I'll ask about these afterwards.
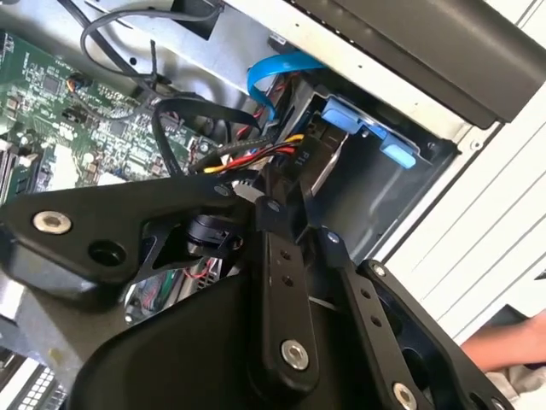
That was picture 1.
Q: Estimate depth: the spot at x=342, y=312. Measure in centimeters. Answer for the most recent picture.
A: 9.0 cm
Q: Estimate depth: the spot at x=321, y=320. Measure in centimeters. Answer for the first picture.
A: 8.7 cm
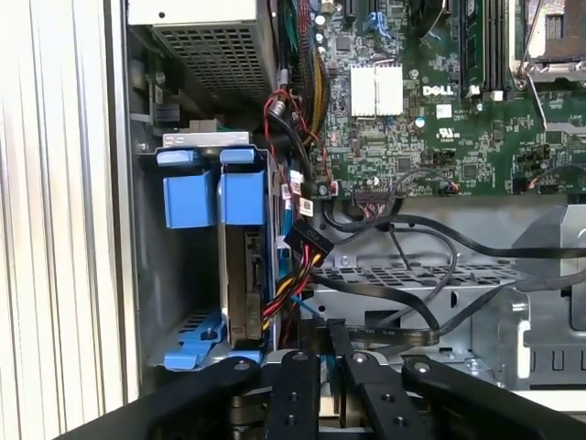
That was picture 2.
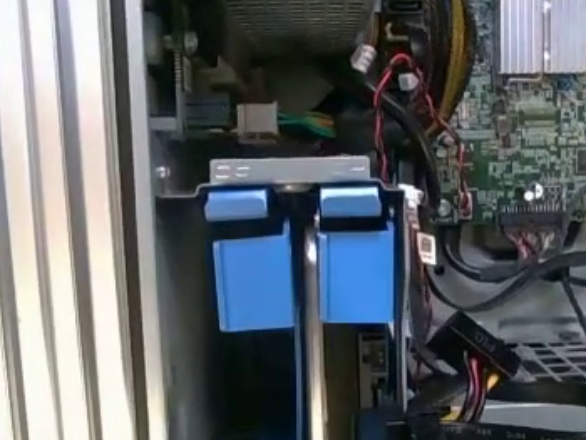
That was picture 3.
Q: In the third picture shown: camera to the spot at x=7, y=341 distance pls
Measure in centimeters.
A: 34.7 cm
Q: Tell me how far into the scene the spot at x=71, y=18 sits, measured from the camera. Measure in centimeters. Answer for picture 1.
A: 26.7 cm
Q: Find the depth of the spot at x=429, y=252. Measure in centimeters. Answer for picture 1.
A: 36.7 cm
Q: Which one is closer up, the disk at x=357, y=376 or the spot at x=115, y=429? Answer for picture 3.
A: The disk at x=357, y=376
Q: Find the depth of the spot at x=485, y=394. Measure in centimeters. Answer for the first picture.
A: 8.0 cm
